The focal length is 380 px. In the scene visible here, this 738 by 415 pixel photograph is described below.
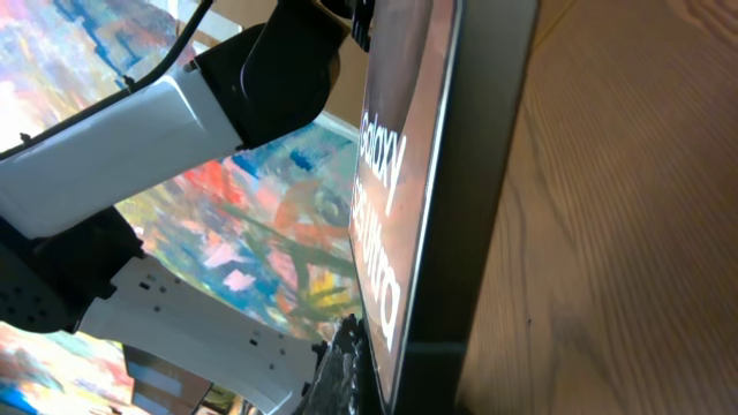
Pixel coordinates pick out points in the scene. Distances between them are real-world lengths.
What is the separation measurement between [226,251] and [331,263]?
0.36 metres

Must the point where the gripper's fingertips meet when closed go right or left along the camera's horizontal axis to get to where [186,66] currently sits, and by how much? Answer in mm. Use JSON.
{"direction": "left", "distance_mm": 93}

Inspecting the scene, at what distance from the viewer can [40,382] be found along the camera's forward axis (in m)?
2.66

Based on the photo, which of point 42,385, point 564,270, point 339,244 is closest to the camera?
point 564,270

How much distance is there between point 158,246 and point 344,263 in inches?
26.02

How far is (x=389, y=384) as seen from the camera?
0.205ft

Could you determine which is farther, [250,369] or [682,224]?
[250,369]

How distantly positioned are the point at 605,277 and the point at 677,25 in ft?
0.86

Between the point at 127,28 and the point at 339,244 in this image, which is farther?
the point at 339,244

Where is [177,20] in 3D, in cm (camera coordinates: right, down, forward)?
(-38.1, -37.6, 75.1)

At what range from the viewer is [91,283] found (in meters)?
0.28

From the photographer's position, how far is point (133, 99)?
8.08 inches

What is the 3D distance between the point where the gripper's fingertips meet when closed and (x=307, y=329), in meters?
1.46

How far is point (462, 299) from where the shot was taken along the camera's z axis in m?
0.06

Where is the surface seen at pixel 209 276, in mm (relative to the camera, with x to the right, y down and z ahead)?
(-563, 254, 1346)

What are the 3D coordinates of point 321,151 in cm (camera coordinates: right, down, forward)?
(-10.5, -12.9, 89.2)

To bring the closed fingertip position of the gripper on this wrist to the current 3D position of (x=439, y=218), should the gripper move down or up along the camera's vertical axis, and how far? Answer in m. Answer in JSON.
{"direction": "up", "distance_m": 0.033}

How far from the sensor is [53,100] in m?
0.95

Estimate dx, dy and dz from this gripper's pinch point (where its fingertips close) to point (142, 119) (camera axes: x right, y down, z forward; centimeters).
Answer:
(-12.5, -8.3, 11.4)

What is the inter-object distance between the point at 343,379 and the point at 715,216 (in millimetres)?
303

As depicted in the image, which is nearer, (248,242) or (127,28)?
(127,28)

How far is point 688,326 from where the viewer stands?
234 millimetres

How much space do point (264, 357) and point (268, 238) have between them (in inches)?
33.42

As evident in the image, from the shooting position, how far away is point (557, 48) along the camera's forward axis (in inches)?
22.07

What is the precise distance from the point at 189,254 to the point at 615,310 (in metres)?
1.28

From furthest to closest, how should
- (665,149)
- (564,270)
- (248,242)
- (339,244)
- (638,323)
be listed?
(248,242) > (339,244) > (564,270) > (665,149) > (638,323)

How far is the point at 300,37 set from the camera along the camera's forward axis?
18.5 cm
